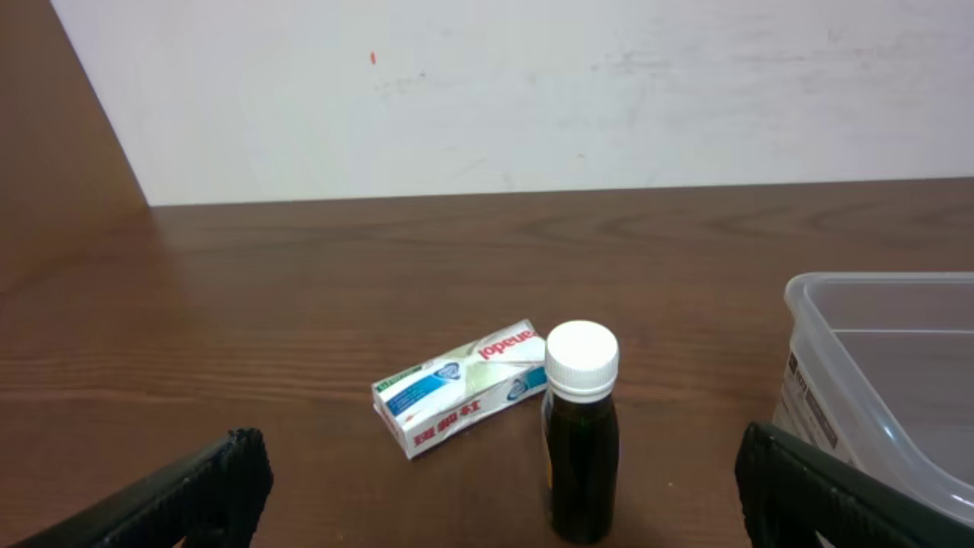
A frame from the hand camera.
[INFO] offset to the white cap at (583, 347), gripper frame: 38 mm right, 41 mm down and 94 mm forward.
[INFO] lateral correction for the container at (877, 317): Right.
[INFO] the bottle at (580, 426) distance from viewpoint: 203 mm.
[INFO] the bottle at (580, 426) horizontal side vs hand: Right.
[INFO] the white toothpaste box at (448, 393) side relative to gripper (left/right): Left.
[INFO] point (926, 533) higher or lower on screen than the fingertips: Lower.
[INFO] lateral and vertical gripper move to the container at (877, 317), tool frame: 199 mm right and 58 mm down.
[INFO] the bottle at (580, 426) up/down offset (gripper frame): 73 mm down.
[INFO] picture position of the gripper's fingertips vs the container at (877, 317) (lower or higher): Lower.
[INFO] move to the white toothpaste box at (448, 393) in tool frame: 25 mm left, 119 mm down and 161 mm forward.
